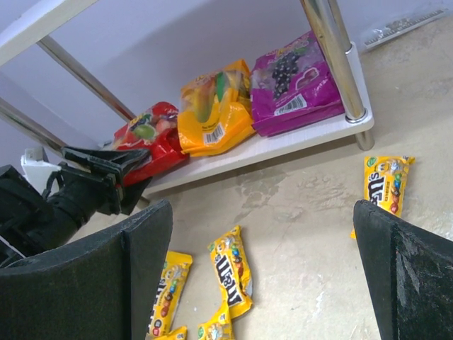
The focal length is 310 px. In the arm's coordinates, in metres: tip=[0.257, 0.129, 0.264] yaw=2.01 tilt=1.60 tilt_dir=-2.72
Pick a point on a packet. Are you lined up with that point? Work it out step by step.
Packet: at (386, 169)
Spot straight below the gripper: (376, 329)
Gap right in the picture ≈ 0.060 m
Gap up in the picture ≈ 0.172 m
Picture right, in the arm's axes = (cos(yaw), sin(yaw)) = (cos(2.01), sin(2.01)) = (-0.425, 0.905)
Picture up, in the arm's axes = (-sin(yaw), cos(yaw)) = (-0.905, -0.425)
Move = gap right × picture right + gap up × picture up = 0.060 × (-0.425, 0.905) + 0.172 × (-0.905, -0.425) = (-0.181, -0.019) m
New position = tip + move = (0.257, 0.129) + (-0.181, -0.019) = (0.076, 0.110) m
Length of the move = √((-0.181)² + (-0.019)²) = 0.182 m
Lined up (within 0.02 m)? 0.182 ≥ 0.02, so no
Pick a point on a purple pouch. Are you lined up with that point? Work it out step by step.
Purple pouch: at (294, 92)
Spot straight below the gripper: (376, 329)
Gap right in the picture ≈ -0.025 m
Gap up in the picture ≈ 0.289 m
Picture right, in the arm's axes = (cos(yaw), sin(yaw)) = (cos(2.01), sin(2.01)) = (-0.425, 0.905)
Picture up, in the arm's axes = (-sin(yaw), cos(yaw)) = (-0.905, -0.425)
Move = gap right × picture right + gap up × picture up = -0.025 × (-0.425, 0.905) + 0.289 × (-0.905, -0.425) = (-0.251, -0.145) m
New position = tip + move = (0.257, 0.129) + (-0.251, -0.145) = (0.006, -0.016) m
Length of the move = √((-0.251)² + (-0.145)²) = 0.290 m
Lined up (within 0.02 m)? 0.290 ≥ 0.02, so no
